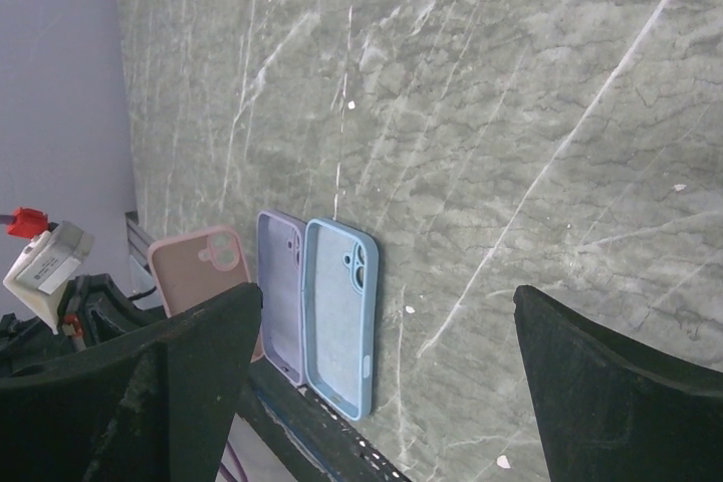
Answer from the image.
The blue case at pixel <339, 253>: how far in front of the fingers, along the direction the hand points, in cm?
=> about 12.1 cm
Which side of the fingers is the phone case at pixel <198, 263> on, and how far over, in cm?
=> left by 17.3 cm
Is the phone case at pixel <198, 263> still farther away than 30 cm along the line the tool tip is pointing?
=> no
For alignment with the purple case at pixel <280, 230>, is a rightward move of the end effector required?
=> no
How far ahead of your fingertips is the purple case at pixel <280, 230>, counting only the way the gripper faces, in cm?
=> about 17.1 cm
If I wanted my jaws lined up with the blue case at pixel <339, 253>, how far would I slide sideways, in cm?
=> left by 4.2 cm
